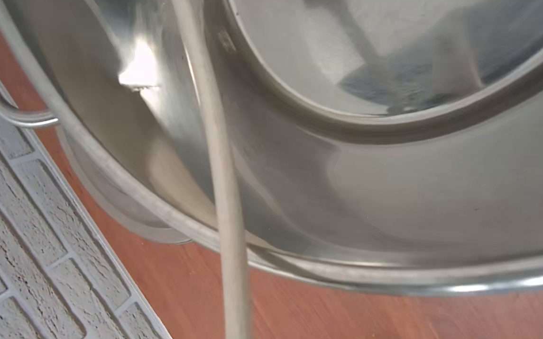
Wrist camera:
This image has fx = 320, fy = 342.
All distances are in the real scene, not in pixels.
Q: Work out how far the spot at <536, 29> is from the spot at <134, 307>. Answer in a sentence.
A: My estimate is 55.3 cm.
Q: Distance of the spot at <541, 18> from the lens? Answer in a sentence.
A: I'd estimate 19.0 cm.
Q: Could you work out the distance between the spot at <74, 103> and the spot at <541, 18>? Answer in a sentence.
A: That's roughly 23.2 cm.
Q: Between the spot at <134, 307> and the spot at <417, 49>, what's closest to the camera? Answer in a sentence.
A: The spot at <417, 49> is nearer.
Q: What's the spatial distance between the spot at <417, 49> and the spot at <366, 9>? Tell me briefly.
A: Best guess: 3.9 cm.
